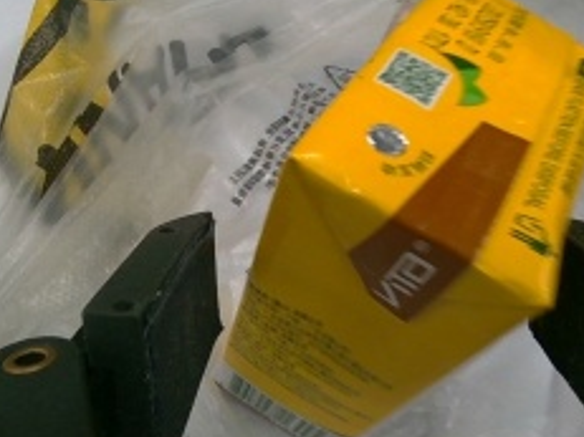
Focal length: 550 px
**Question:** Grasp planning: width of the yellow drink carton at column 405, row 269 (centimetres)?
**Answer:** 4.0 centimetres

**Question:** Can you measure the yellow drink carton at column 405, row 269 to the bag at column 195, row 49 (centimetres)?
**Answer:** 15.2 centimetres

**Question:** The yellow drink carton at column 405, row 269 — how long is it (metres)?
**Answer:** 0.112 metres

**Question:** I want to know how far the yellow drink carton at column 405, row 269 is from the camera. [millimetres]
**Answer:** 78 millimetres

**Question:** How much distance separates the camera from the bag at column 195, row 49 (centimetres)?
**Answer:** 19.7 centimetres

